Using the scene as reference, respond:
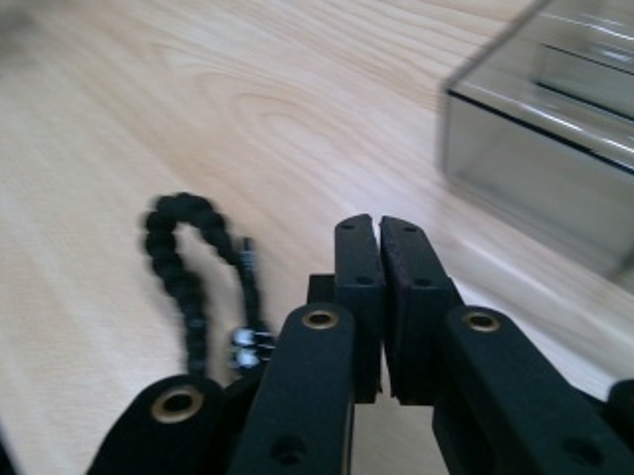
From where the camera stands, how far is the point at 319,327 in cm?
6.8

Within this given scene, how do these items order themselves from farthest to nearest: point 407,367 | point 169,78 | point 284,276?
point 169,78
point 284,276
point 407,367

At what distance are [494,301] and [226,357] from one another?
81 millimetres

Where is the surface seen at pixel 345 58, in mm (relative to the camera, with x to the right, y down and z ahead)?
(14, -86, 206)

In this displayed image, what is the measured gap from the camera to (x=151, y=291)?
147mm

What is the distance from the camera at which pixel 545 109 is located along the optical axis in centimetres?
16.1

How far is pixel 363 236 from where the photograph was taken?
0.093 meters

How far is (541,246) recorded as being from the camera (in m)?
0.131

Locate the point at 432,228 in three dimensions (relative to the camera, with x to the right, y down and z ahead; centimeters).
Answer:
(3.9, -0.3, 14.2)

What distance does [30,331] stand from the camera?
146 mm

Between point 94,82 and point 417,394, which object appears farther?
point 94,82

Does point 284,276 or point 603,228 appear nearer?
point 603,228

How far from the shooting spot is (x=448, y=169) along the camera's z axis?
138 millimetres

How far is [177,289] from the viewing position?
0.139 m

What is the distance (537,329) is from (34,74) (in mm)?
279

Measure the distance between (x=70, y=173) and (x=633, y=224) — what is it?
0.206 m

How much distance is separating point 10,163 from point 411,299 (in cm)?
20.6

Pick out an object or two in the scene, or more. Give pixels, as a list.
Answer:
- black beaded cord (167, 262)
- clear plastic compartment box (617, 167)
